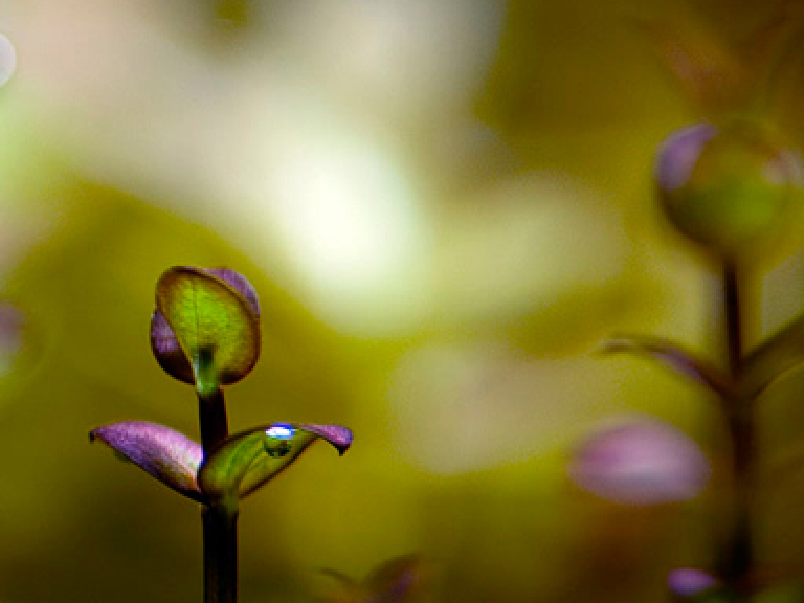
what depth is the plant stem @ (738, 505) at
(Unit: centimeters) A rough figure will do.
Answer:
I'd say 12 cm.
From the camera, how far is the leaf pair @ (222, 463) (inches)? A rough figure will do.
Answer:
Maybe 4 in.
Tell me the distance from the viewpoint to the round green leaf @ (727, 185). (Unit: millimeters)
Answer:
114 mm from the camera.
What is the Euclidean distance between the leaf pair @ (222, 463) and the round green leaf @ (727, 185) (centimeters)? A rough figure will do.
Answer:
Straight line: 5 cm.
